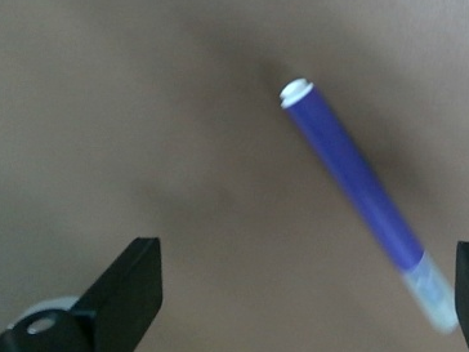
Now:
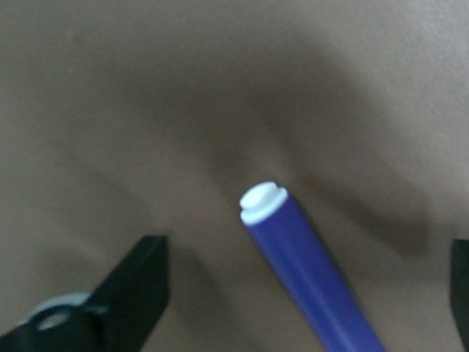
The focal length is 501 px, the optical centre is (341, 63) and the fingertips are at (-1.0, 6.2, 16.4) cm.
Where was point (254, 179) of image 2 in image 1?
[291, 77]
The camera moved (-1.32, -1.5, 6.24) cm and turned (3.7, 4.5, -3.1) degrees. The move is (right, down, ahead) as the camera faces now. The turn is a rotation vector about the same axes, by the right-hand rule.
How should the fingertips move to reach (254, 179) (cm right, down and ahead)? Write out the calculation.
Same point in image 1: (291, 77)
Lens distortion: small
Corrected for the turn = (291, 77) rotated by (-3.7, -4.5, 3.1) degrees = (249, 106)
Parallax in y = 106 - 179 = -73 px
Pixels from centre = 106 - 63 = 43 px
Depth = (focal length * move down - pixels from centre * move ahead) / parallax = (501 * (-1.5) - 43 * 6.24) / (-73) = (-751.5 - 268.32) / (-73) = -1019.82 / (-73) = 14.0 cm
Right of the camera = (x - centre x) * depth / focal length = (254 - 341) * 14.0 / 501 = -2.4 cm
Down from the camera = (y - centre y) * depth / focal length = (179 - 63) * 14.0 / 501 = 3.2 cm
Offset = (right, down, depth) - fingertips = (-2.4, 3.2, 14.0) - (-1.0, 6.2, 16.4) = (-1.4, -3.0, -2.4) cm
Would the fingertips close on that exact spot? no
